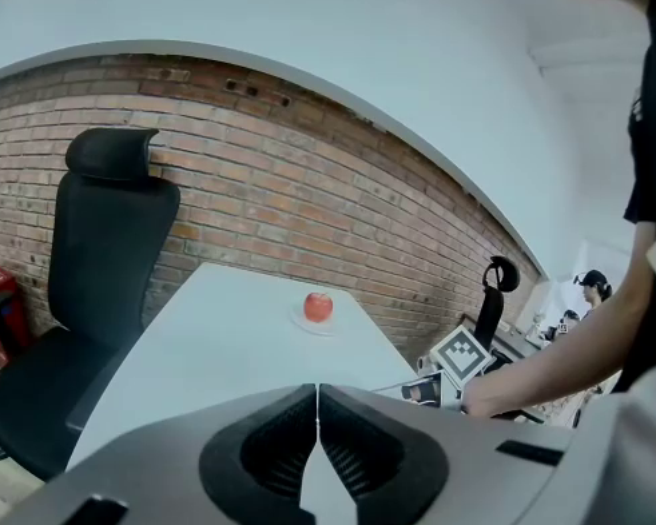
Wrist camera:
Q: Can you see whether pixel (368, 189) or pixel (231, 178) is farther from the camera?
A: pixel (368, 189)
Q: Can you see whether pixel (135, 277) or pixel (369, 143) is farther from the camera?
A: pixel (369, 143)
Q: Can you see whether pixel (177, 338) or pixel (417, 350) is farther from the camera?
A: pixel (417, 350)
Q: Tell me the distance from the viewpoint to pixel (338, 138).
A: Estimated at 28.1 in.
Q: Based on this photo, what's the distance between pixel (338, 138) and pixel (177, 338)?
A: 31.7 in
Q: Length of the straight line joining pixel (135, 277) and pixel (231, 178)?
A: Just about 17.4 in.
Q: Pixel (369, 143) from pixel (417, 350), distance?
A: Straight line: 51.9 in.
